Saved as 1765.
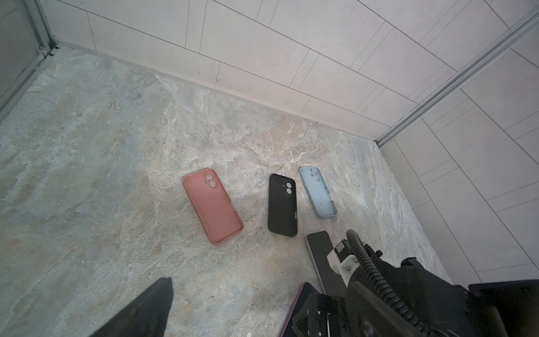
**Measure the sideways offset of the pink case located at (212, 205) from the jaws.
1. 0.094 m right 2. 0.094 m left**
2

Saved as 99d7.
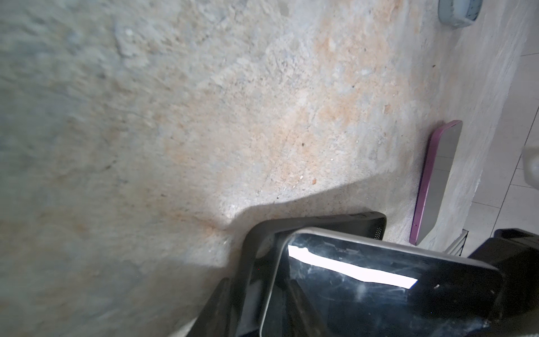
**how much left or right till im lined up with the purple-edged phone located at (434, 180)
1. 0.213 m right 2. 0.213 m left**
1

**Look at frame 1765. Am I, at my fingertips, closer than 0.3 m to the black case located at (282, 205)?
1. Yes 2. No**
2

